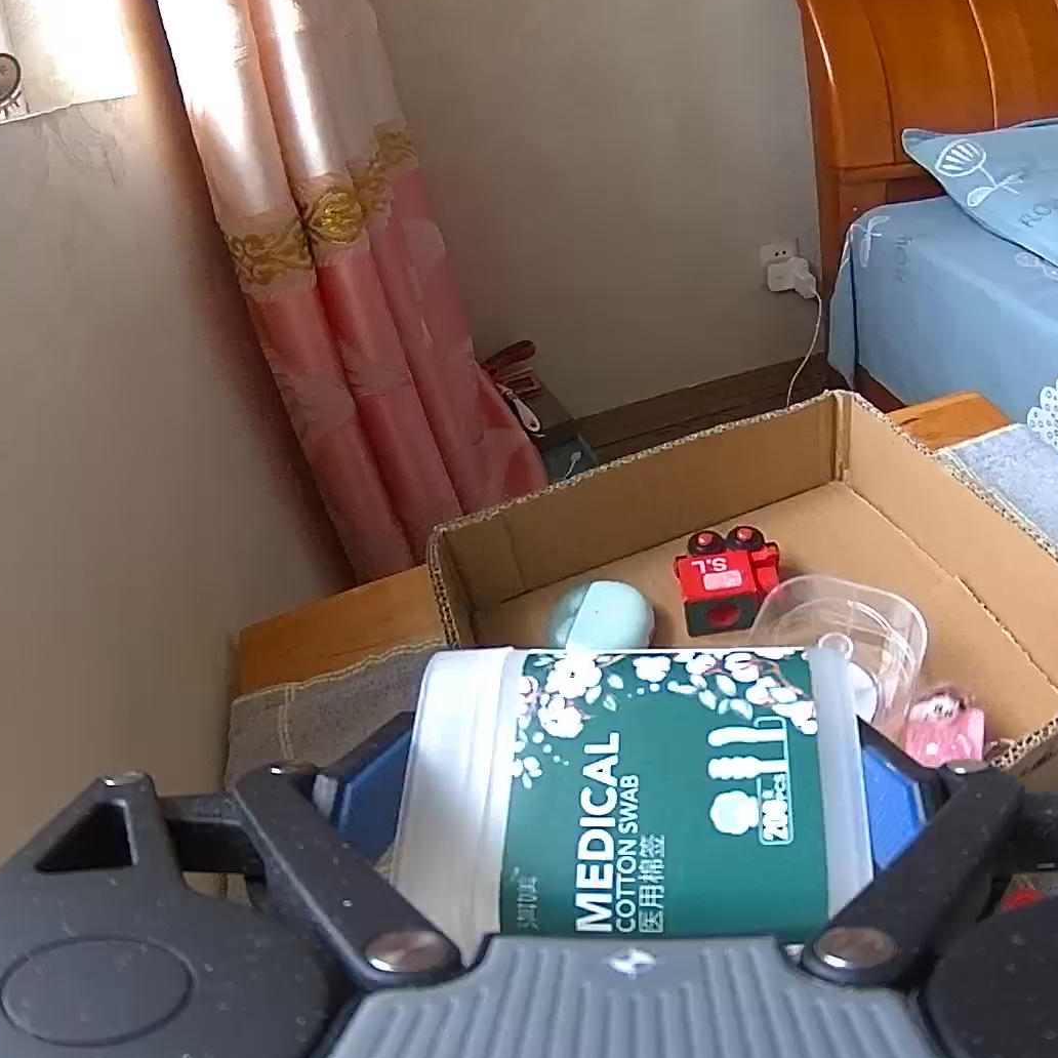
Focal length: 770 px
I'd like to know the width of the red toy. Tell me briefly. Width-wise, the red toy comes in at 5.0 cm.
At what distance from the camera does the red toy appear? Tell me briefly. Along the camera's viewing axis, the red toy is 37.1 cm out.
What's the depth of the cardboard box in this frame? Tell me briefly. The cardboard box lies at roughly 44.7 cm from the camera.
